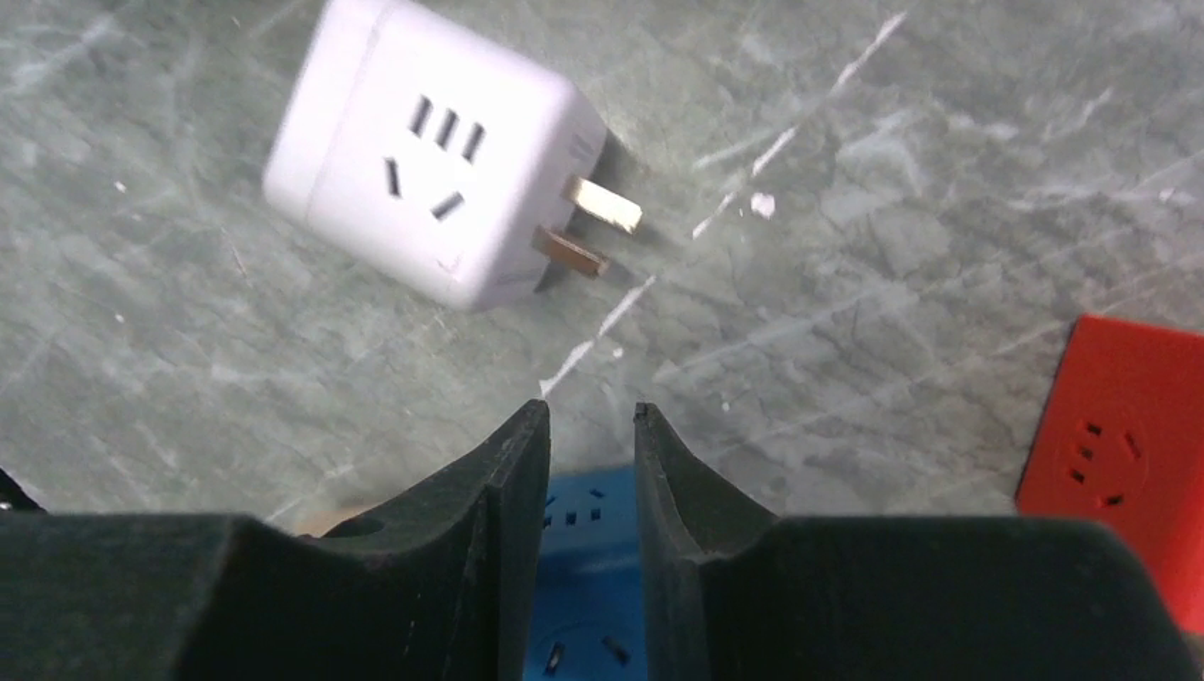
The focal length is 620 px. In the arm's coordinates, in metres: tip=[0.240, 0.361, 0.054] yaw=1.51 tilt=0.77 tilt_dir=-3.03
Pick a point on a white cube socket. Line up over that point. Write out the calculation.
White cube socket: at (440, 141)
Where the gripper would land: (616, 382)
Gap right in the picture ≈ -0.028 m
Gap up in the picture ≈ 0.061 m
Picture right, in the arm's axes = (cos(yaw), sin(yaw)) = (cos(1.51), sin(1.51)) = (0.061, 0.998)
Picture up, in the arm's axes = (-sin(yaw), cos(yaw)) = (-0.998, 0.061)
Move = gap right × picture right + gap up × picture up = -0.028 × (0.061, 0.998) + 0.061 × (-0.998, 0.061) = (-0.063, -0.024) m
New position = tip + move = (0.240, 0.361) + (-0.063, -0.024) = (0.177, 0.337) m
Distance to move = √((-0.063)² + (-0.024)²) = 0.067 m
Already lined up (within 0.02 m)? 0.067 ≥ 0.02, so no
